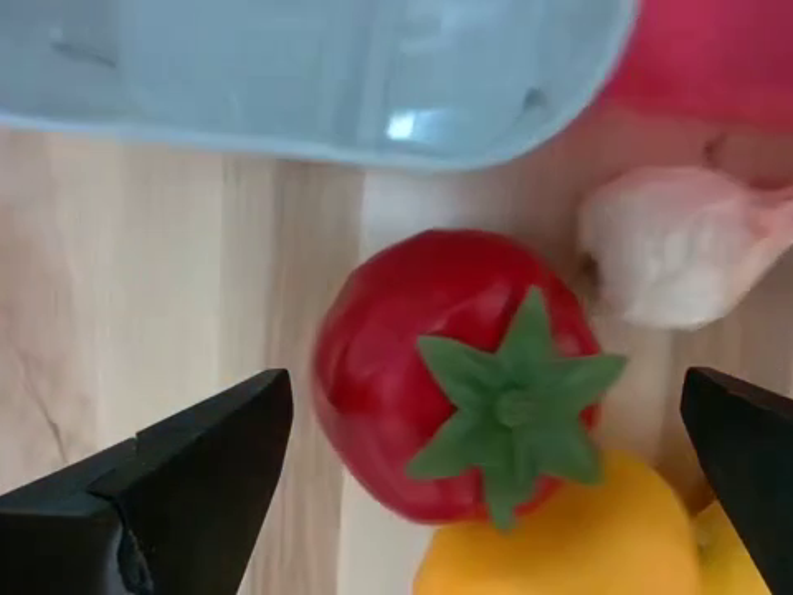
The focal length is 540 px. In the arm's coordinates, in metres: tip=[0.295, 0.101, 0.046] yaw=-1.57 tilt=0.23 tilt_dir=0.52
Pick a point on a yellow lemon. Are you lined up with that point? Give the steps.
Yellow lemon: pixel (567, 537)
Going straight down, the gripper lands at: (487, 396)
Gap right in the image ≈ 0.018 m
Gap up in the image ≈ -0.038 m
Image right, in the arm's axes = (cos(yaw), sin(yaw)) = (cos(-1.57), sin(-1.57)) = (0.001, -1.000)
Image up, in the arm's axes = (-sin(yaw), cos(yaw)) = (1.000, 0.001)
Move = gap right × image right + gap up × image up = 0.018 × (0.001, -1.000) + (-0.038) × (1.000, 0.001) = (-0.038, -0.018) m
Target = tip + move = (0.295, 0.101) + (-0.038, -0.018) = (0.257, 0.083) m
Length of the move = √((-0.038)² + (-0.018)²) = 0.042 m
Lined up (within 0.02 m)? 0.042 ≥ 0.02, so no
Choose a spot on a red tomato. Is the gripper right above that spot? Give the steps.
Red tomato: pixel (450, 372)
Going straight down, the gripper lands at: (487, 396)
Gap right in the image ≈ -0.007 m
Gap up in the image ≈ 0.007 m
Image right, in the arm's axes = (cos(yaw), sin(yaw)) = (cos(-1.57), sin(-1.57)) = (0.001, -1.000)
Image up, in the arm's axes = (-sin(yaw), cos(yaw)) = (1.000, 0.001)
Move = gap right × image right + gap up × image up = -0.007 × (0.001, -1.000) + 0.007 × (1.000, 0.001) = (0.007, 0.007) m
Target = tip + move = (0.295, 0.101) + (0.007, 0.007) = (0.302, 0.108) m
Length of the move = √(0.007² + 0.007²) = 0.010 m
Lined up (within 0.02 m)? 0.010 < 0.02, so yes
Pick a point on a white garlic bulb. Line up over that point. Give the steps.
White garlic bulb: pixel (681, 248)
Going straight down, the gripper lands at: (487, 396)
Gap right in the image ≈ 0.040 m
Gap up in the image ≈ 0.029 m
Image right, in the arm's axes = (cos(yaw), sin(yaw)) = (cos(-1.57), sin(-1.57)) = (0.001, -1.000)
Image up, in the arm's axes = (-sin(yaw), cos(yaw)) = (1.000, 0.001)
Move = gap right × image right + gap up × image up = 0.040 × (0.001, -1.000) + 0.029 × (1.000, 0.001) = (0.029, -0.040) m
Target = tip + move = (0.295, 0.101) + (0.029, -0.040) = (0.324, 0.061) m
Length of the move = √(0.029² + (-0.040)²) = 0.049 m
Lined up before moving (within 0.02 m)? 0.049 ≥ 0.02, so no
